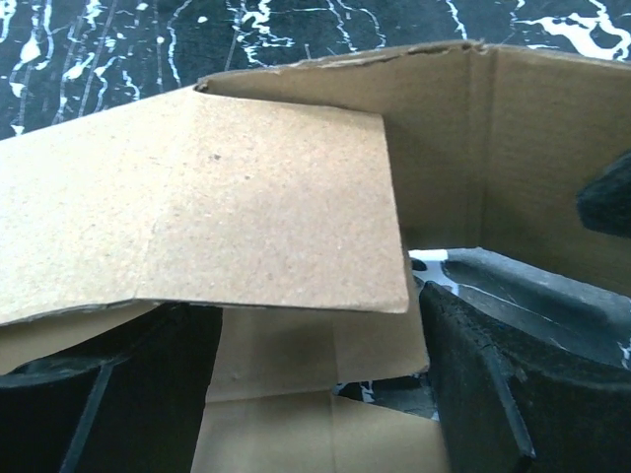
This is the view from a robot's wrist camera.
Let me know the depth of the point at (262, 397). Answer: 15.3 cm
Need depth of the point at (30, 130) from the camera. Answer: 24.4 cm
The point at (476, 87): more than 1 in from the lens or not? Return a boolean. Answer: true
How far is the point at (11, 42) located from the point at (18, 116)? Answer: 6.9 cm
